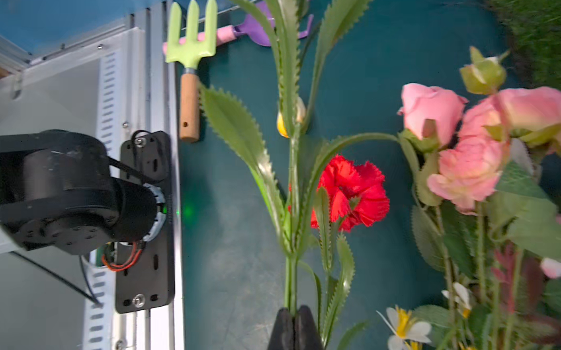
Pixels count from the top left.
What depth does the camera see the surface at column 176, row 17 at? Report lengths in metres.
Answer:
0.390 m
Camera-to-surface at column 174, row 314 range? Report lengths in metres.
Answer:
0.300 m
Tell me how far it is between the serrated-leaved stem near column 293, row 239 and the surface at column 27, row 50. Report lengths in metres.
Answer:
0.652 m
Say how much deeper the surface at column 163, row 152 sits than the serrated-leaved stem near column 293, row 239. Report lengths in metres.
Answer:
0.252 m
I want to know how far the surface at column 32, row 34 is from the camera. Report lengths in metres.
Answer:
0.471 m
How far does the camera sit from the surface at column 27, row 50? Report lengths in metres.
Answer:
0.496 m
